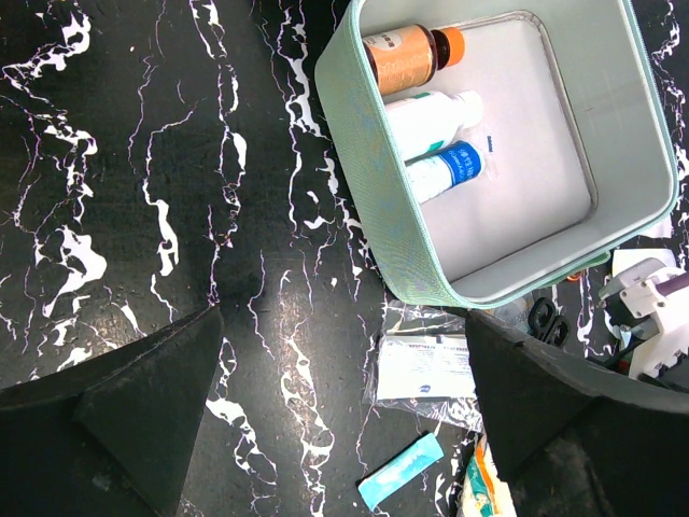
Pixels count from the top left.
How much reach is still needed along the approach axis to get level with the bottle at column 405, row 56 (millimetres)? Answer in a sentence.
In the gripper's forward direction, the gap from the tips to the bottle at column 405, row 56 measures 226 millimetres.
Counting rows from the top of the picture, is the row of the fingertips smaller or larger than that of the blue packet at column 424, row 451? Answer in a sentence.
The row number is smaller for the fingertips.
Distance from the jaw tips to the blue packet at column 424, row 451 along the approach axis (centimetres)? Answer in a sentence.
For the fingertips to be even with the blue packet at column 424, row 451, the arm must advance 2.4 centimetres.
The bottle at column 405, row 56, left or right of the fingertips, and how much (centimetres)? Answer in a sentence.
To line the gripper up with the bottle at column 405, row 56, it needs to move 4.3 centimetres to the right.
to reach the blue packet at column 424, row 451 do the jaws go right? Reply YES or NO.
YES
